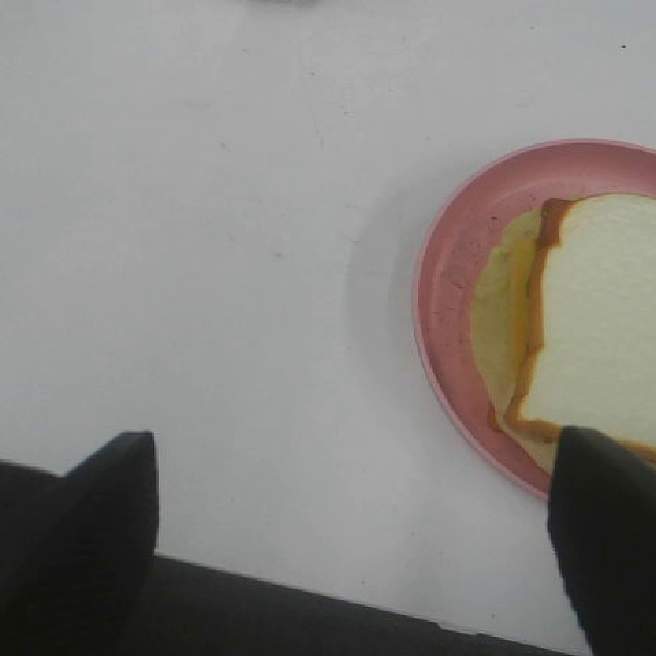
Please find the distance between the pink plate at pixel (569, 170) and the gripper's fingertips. approx 322 mm
